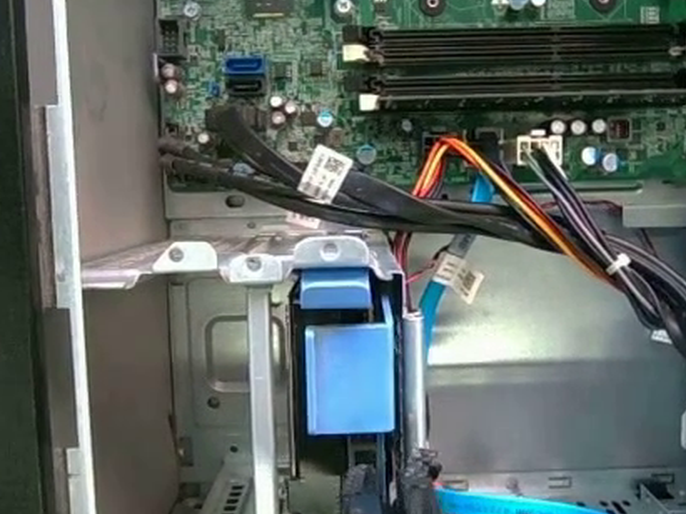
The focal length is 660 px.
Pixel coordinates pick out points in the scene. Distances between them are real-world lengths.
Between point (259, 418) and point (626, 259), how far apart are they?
0.151 m

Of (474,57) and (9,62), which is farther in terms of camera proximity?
(474,57)

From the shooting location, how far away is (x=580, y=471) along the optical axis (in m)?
0.324

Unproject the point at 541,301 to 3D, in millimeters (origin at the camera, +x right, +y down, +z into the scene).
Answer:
(95, 21, 315)

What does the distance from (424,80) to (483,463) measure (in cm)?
18.4

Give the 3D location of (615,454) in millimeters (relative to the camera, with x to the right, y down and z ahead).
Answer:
(133, 97, 323)

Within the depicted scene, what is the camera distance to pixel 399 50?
10.91 inches

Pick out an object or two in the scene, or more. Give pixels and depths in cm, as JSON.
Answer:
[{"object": "disk", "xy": [344, 369], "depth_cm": 15.7}]

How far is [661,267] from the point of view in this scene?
242mm

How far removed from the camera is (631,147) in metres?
0.289

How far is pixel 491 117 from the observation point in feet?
0.924

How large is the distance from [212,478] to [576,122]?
0.766ft

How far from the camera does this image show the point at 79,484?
15.1 cm

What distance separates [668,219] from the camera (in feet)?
0.979

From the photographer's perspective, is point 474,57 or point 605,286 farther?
point 605,286

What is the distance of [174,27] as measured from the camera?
281 mm

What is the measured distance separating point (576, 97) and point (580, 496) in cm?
18.7

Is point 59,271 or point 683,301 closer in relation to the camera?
point 59,271
